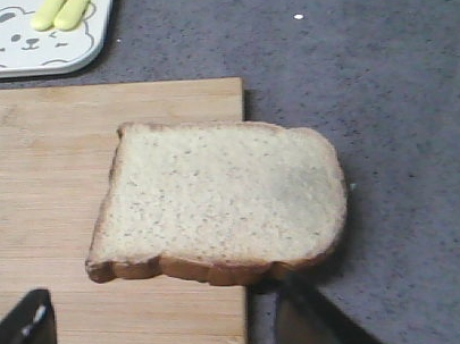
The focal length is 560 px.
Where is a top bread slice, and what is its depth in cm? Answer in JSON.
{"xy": [222, 203], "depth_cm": 31.5}
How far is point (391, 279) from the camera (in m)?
0.303
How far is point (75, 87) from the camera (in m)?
0.428
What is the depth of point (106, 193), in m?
0.357
